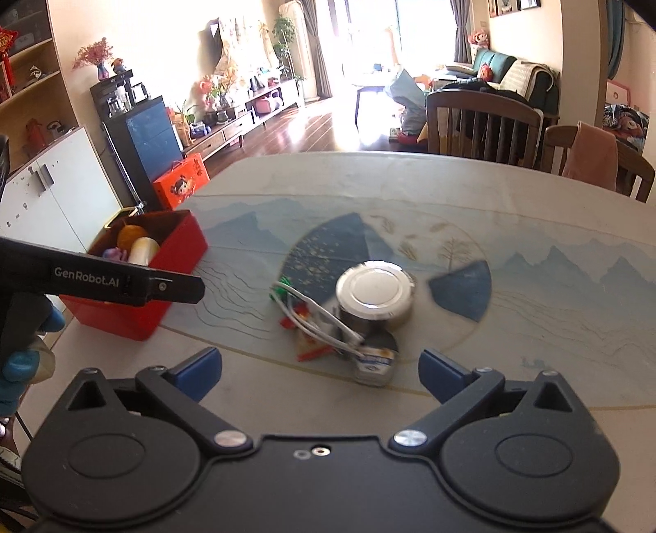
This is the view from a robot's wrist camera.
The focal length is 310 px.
the spot at (341, 415) depth estimate: 23 cm
the spot at (229, 53)-the spot at (324, 92) closer to camera: the spot at (229, 53)
farther-by the spot at (399, 27) vs the spot at (395, 289): 292 cm
the spot at (324, 92) / the spot at (399, 27) distance: 160 cm
less depth (the spot at (348, 105) vs the spot at (174, 108)): the spot at (174, 108)
